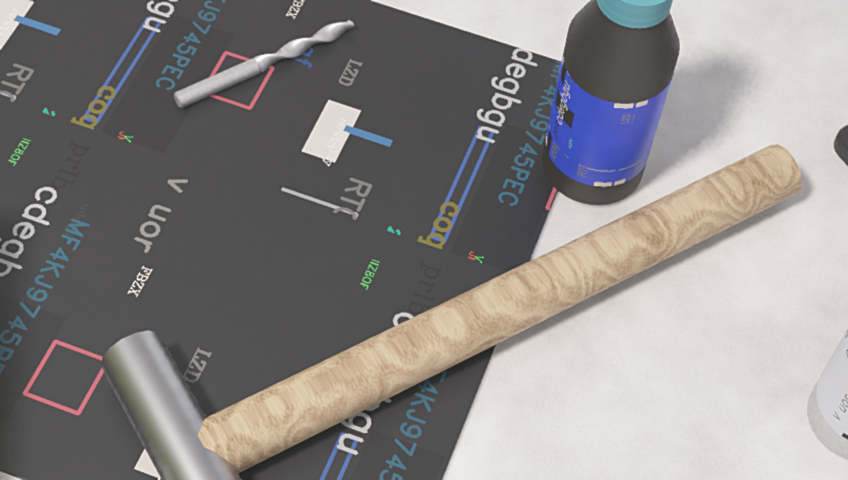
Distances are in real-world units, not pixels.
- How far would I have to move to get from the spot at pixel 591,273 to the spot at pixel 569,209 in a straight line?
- 5.6 centimeters.
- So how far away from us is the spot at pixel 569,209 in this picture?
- 68.8 centimeters.
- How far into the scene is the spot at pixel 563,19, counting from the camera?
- 75.1 centimeters.
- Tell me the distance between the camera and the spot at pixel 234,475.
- 58.3 centimeters.
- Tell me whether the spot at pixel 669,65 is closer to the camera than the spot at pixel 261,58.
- Yep.
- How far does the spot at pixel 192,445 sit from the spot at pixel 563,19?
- 29.7 centimeters.
